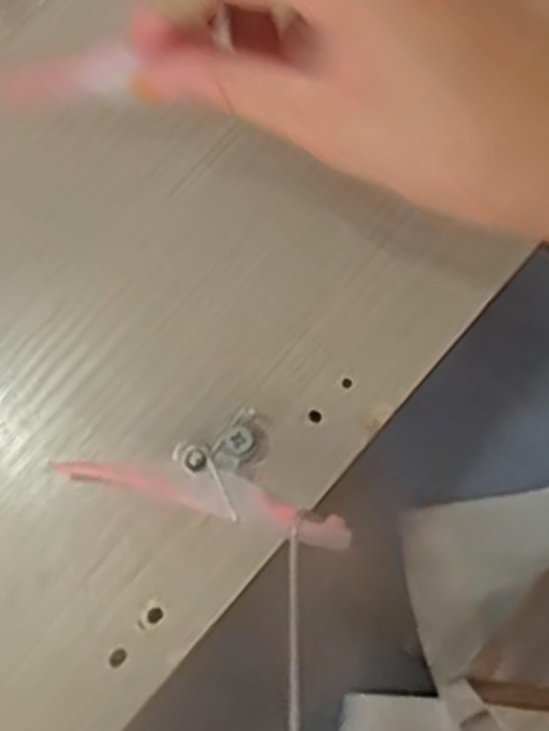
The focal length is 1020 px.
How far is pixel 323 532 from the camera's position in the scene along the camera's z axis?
0.902 feet

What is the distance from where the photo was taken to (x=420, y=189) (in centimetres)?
24.0

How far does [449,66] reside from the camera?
8.67 inches

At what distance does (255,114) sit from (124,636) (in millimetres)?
145

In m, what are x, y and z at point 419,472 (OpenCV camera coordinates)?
(0.067, 0.047, 0.503)

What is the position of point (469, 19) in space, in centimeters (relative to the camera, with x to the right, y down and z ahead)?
(4.2, -7.5, 21.4)

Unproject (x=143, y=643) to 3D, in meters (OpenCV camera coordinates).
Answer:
(-0.036, 0.072, 0.291)

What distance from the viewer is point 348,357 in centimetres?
30.4

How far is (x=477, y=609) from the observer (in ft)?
1.577

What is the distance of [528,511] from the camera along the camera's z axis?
0.493 m

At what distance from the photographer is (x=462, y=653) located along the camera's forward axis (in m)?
0.471

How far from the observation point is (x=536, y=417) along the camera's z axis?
1.612 feet

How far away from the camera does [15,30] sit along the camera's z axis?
0.310 m
